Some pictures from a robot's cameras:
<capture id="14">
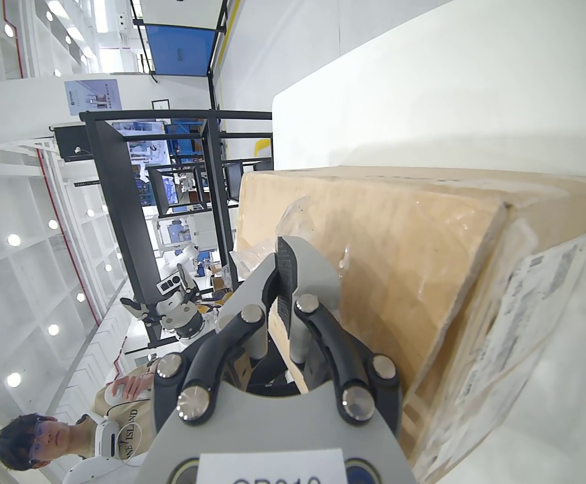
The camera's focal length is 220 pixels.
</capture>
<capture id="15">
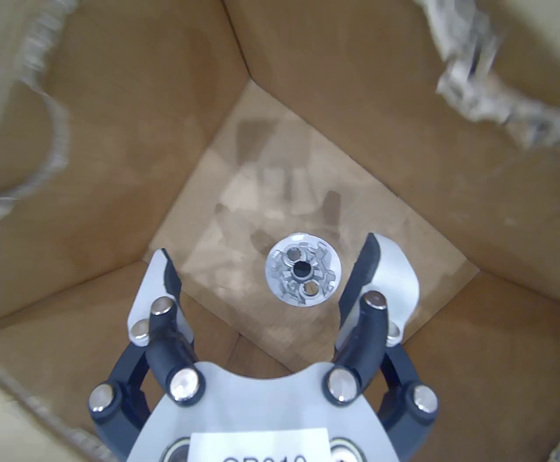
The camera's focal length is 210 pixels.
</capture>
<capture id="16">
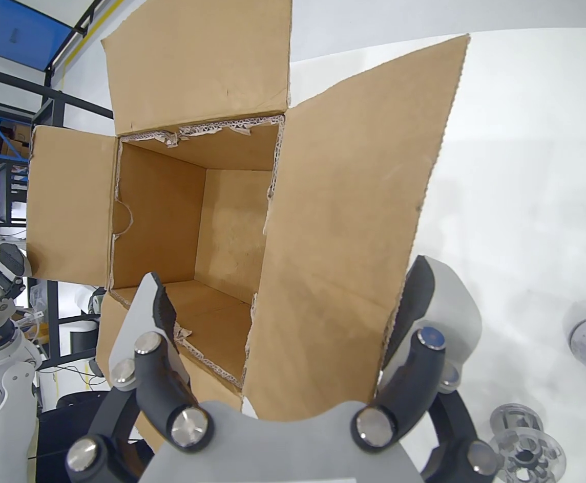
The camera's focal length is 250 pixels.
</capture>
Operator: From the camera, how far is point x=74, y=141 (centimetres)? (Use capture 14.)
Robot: 251.9 cm
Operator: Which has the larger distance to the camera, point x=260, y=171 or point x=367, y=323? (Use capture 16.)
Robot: point x=260, y=171
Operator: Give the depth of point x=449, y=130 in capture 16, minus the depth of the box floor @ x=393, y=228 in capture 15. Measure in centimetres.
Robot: 5.4 cm
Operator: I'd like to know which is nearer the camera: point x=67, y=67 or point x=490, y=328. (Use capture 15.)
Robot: point x=67, y=67
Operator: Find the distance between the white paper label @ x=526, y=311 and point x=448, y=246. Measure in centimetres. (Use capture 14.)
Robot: 6.6 cm
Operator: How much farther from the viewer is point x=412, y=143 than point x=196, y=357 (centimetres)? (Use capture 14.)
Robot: 16.9 cm
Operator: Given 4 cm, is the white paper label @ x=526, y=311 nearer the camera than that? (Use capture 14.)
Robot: nope
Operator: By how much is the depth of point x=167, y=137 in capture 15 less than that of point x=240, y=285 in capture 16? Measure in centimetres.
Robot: 26.1 cm
